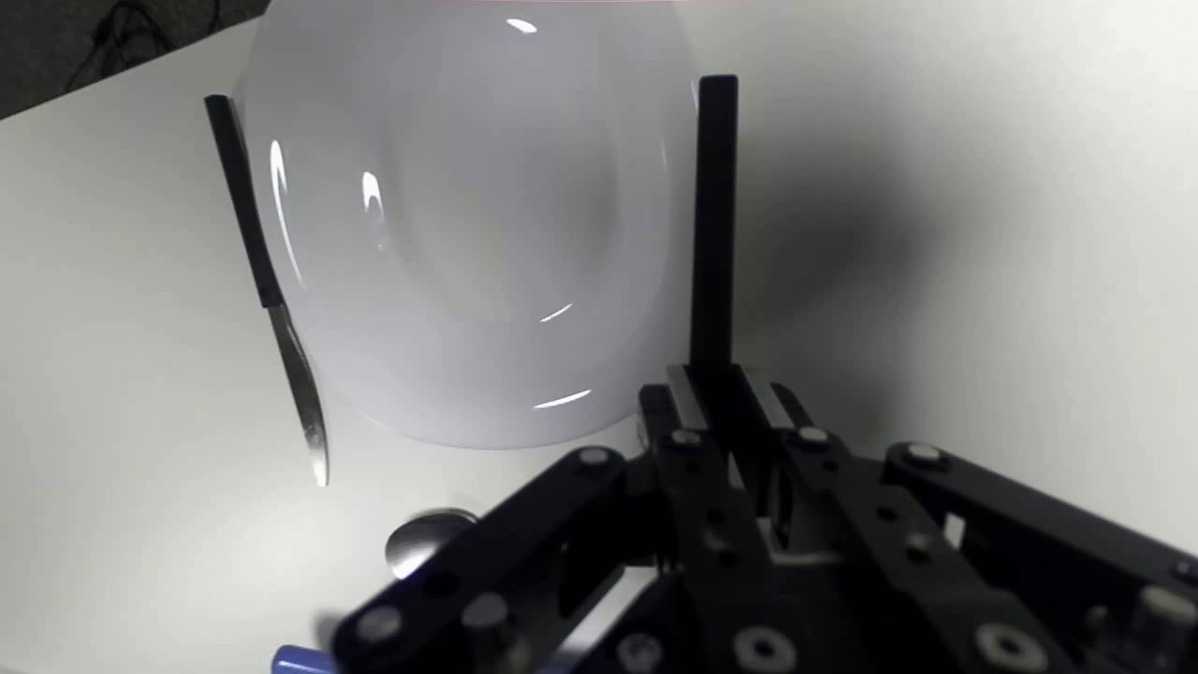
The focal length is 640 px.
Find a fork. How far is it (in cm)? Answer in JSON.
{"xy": [715, 225], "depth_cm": 16.3}
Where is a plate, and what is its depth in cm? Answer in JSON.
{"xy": [487, 215], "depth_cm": 28.8}
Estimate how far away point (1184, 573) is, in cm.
8.9
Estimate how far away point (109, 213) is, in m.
0.405
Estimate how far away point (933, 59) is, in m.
0.208
